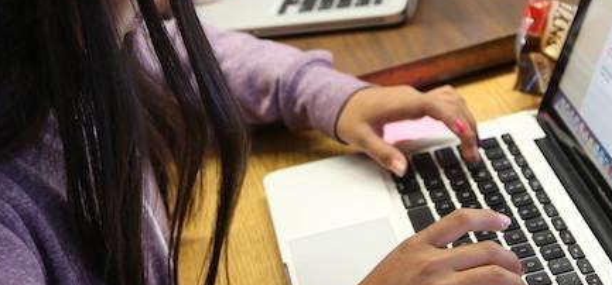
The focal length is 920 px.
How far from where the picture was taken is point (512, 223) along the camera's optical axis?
738 mm

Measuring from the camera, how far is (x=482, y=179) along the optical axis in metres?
0.80

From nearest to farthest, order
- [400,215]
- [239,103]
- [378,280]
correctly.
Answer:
[378,280]
[400,215]
[239,103]

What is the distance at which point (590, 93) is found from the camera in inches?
30.6

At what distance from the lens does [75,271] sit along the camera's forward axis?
0.68 metres

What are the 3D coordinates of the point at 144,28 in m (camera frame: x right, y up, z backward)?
(-0.11, 0.08, -0.65)

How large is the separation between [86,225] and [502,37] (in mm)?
500

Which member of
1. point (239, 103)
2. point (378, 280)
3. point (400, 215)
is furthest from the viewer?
point (239, 103)

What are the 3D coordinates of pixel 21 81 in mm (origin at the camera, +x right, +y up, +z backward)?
(-189, 41, -626)

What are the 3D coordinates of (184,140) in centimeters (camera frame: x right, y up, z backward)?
(-10, 0, -79)

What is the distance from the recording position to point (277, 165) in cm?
92

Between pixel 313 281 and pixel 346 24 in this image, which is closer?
pixel 313 281

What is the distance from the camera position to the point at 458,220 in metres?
0.67

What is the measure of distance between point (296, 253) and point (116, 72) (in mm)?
241

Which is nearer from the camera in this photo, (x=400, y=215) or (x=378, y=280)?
(x=378, y=280)

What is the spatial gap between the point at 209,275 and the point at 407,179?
20cm

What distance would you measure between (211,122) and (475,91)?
13.3 inches

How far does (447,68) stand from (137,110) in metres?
0.42

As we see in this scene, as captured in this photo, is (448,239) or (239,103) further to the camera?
(239,103)

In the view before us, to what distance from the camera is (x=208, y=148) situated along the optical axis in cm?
84

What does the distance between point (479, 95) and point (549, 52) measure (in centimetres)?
9

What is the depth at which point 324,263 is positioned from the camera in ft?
2.50

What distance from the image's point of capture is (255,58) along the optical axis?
3.16 feet
